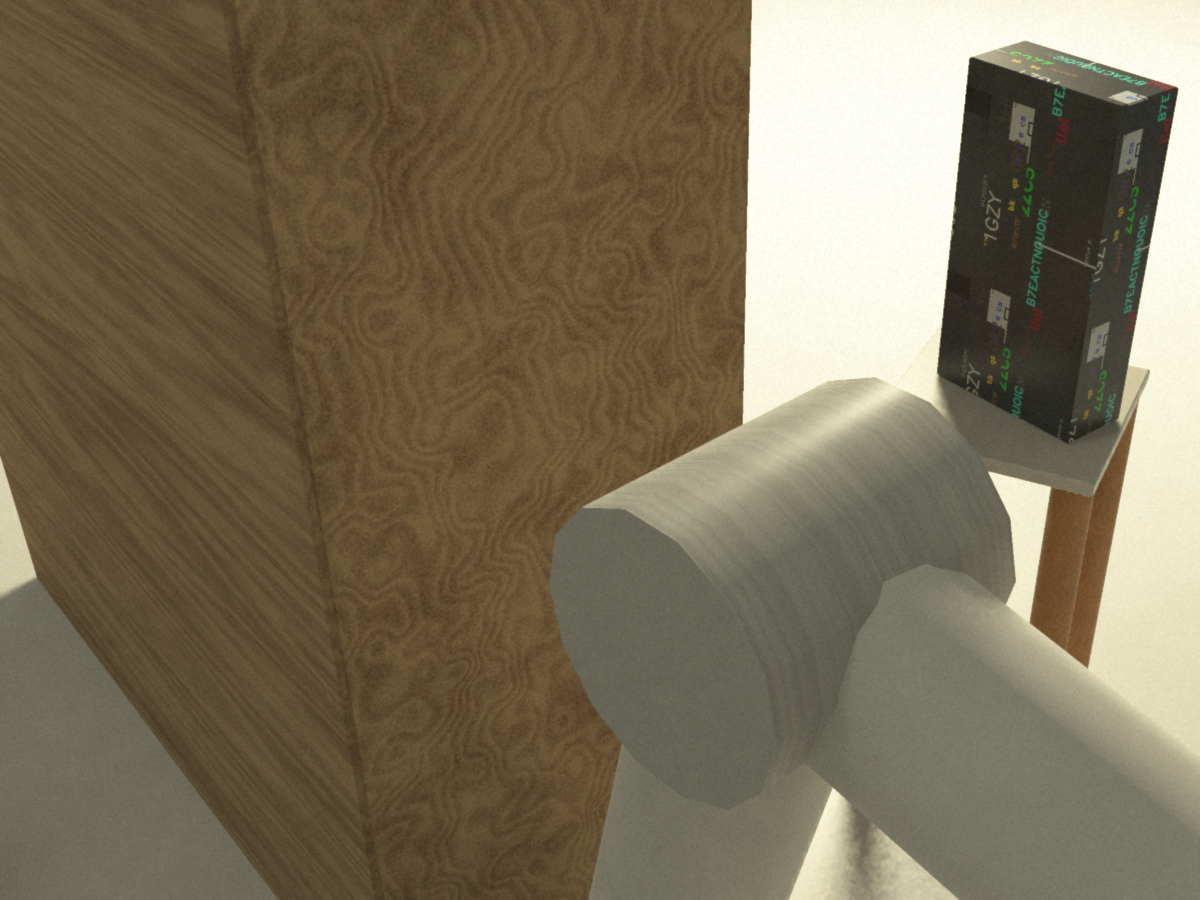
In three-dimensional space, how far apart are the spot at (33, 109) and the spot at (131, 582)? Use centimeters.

29.0 centimetres

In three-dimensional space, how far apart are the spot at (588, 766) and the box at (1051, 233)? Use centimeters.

33.8 centimetres

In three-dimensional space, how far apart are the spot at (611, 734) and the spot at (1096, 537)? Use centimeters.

31.7 centimetres

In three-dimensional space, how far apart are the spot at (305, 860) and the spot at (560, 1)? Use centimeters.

44.7 centimetres

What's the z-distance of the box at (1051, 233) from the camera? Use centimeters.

70.9 centimetres

